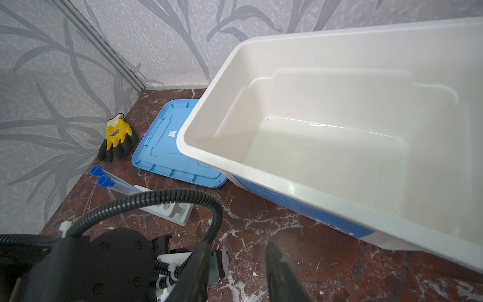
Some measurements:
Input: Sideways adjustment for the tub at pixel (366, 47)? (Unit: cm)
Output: 18 cm to the right
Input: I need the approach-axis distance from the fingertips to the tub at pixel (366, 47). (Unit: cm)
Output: 20 cm
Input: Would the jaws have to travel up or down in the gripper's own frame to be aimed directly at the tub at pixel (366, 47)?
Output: up
